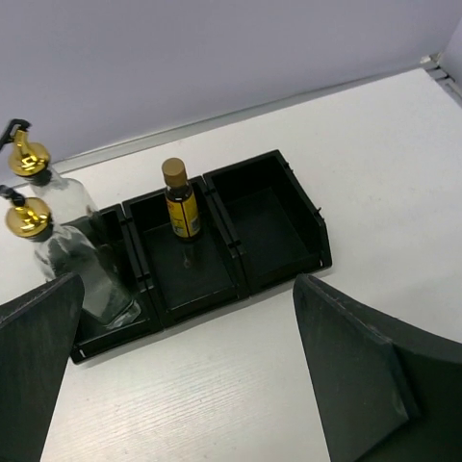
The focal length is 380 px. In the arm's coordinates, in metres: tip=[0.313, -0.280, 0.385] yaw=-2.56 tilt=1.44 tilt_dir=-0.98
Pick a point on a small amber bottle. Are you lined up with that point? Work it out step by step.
Small amber bottle: pixel (178, 202)
Spot straight below the gripper: (214, 407)
Gap right in the image: about -0.041 m
Gap up in the image: about 0.232 m
Image right, in the arm's axes = (cos(yaw), sin(yaw)) = (cos(-2.56), sin(-2.56)) = (-0.836, -0.549)
Image up, in the arm's axes = (-sin(yaw), cos(yaw)) = (0.549, -0.836)
Move = gap right * image right + gap up * image up = -0.041 * (-0.836, -0.549) + 0.232 * (0.549, -0.836) = (0.162, -0.171) m
New position = tip + move = (0.313, -0.280) + (0.162, -0.171) = (0.475, -0.451) m
Distance to move = sqrt(0.162^2 + (-0.171)^2) = 0.236 m
Lined up (within 0.02 m)? 0.236 >= 0.02, so no
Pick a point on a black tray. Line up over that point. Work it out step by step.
Black tray: pixel (321, 252)
Spot straight below the gripper: (214, 407)
Gap right in the image: about 0.146 m
Gap up in the image: about 0.183 m
Image right, in the arm's axes = (cos(yaw), sin(yaw)) = (cos(-2.56), sin(-2.56)) = (-0.836, -0.549)
Image up, in the arm's axes = (-sin(yaw), cos(yaw)) = (0.549, -0.836)
Move = gap right * image right + gap up * image up = 0.146 * (-0.836, -0.549) + 0.183 * (0.549, -0.836) = (-0.022, -0.233) m
New position = tip + move = (0.313, -0.280) + (-0.022, -0.233) = (0.291, -0.513) m
Distance to move = sqrt((-0.022)^2 + (-0.233)^2) = 0.234 m
Lined up before moving (within 0.02 m)? 0.234 >= 0.02, so no
